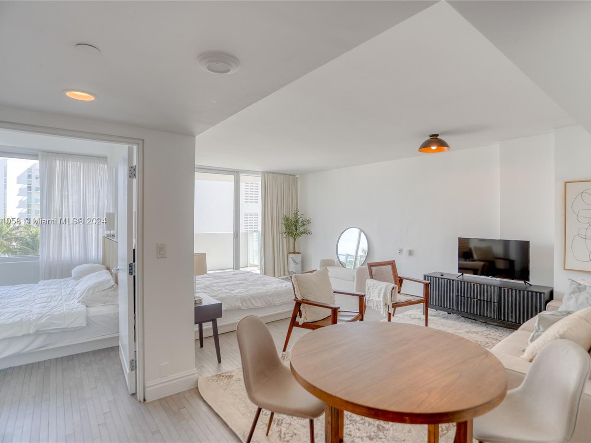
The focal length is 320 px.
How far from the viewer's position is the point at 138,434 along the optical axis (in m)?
2.14

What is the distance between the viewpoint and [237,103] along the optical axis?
1.97 metres

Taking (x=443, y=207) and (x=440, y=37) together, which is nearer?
(x=440, y=37)

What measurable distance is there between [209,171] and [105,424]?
5410 millimetres

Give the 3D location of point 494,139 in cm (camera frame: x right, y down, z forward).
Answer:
(279, -115, 434)

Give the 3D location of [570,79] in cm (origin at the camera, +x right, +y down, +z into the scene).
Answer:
(143, -74, 160)

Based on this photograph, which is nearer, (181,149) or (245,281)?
(181,149)

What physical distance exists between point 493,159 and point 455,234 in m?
1.27

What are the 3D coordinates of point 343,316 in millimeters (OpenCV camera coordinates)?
(517, 1009, 3348)

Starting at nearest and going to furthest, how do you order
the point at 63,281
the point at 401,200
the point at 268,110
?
the point at 268,110 < the point at 63,281 < the point at 401,200

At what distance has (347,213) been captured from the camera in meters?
6.94

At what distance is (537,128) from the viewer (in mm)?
3760

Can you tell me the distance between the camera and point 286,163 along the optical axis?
650 centimetres

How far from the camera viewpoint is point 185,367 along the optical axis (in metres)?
2.72

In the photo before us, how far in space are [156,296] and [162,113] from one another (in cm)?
141

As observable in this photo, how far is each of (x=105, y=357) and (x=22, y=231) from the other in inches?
120

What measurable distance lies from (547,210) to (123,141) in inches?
192

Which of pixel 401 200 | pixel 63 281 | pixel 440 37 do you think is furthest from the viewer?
pixel 401 200

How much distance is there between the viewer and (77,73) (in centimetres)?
159

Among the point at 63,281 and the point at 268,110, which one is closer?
the point at 268,110

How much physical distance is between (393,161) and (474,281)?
2.71 metres

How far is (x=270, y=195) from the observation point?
7673mm

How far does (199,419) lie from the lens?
2.28 m
